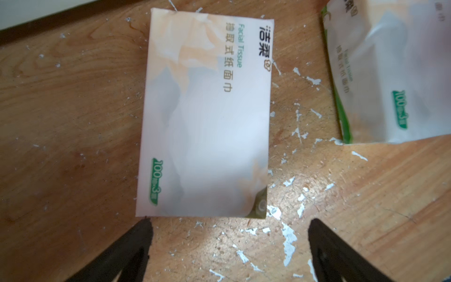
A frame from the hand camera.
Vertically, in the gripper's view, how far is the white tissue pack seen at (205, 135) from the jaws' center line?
4.3cm up
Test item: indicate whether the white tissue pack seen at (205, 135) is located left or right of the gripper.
left
